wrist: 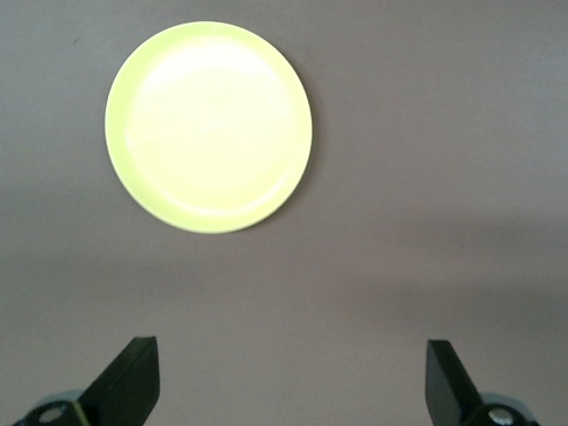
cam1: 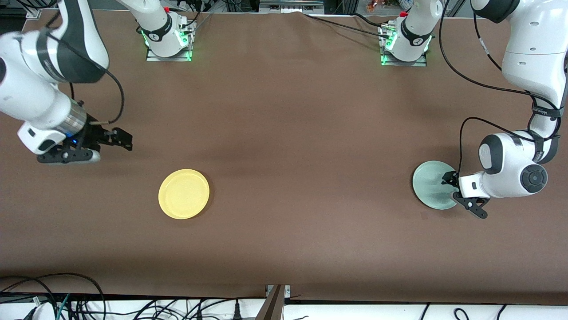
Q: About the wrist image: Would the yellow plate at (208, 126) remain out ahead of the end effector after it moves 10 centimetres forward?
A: Yes
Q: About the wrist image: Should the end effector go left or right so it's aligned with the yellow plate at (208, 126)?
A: Left
